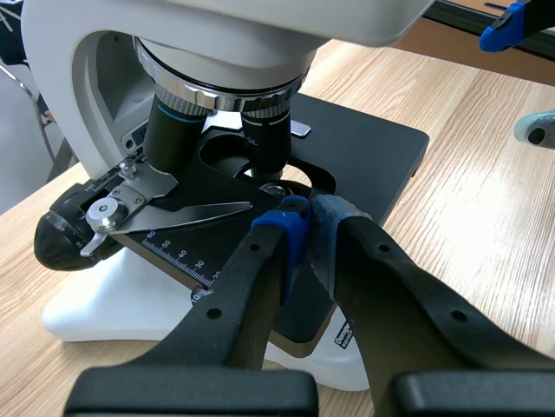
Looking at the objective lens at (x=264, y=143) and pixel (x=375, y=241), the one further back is the objective lens at (x=264, y=143).
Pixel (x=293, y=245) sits 110 mm from the camera.
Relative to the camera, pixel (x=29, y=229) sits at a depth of 404 mm.
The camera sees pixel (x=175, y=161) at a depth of 147 mm.
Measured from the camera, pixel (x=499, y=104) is 508 mm away.
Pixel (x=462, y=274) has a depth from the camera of 334 mm.
